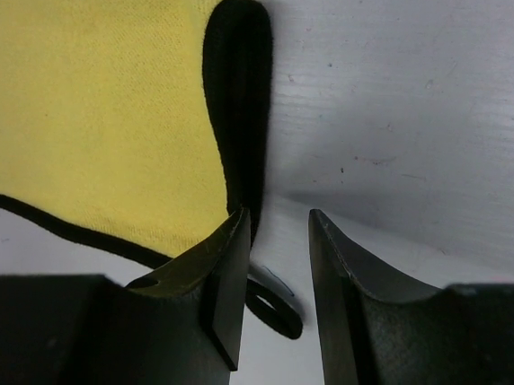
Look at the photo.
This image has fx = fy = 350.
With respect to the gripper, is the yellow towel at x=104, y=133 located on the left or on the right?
left
